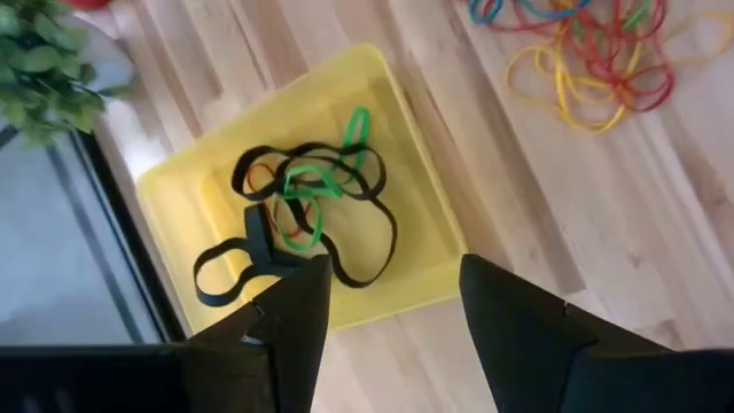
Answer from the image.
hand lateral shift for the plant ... 28cm left
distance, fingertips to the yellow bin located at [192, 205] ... 34cm
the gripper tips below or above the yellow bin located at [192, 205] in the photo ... below
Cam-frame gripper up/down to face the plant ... up
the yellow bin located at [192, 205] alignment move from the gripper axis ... 20cm left, 7cm down
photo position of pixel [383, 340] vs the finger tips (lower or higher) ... lower
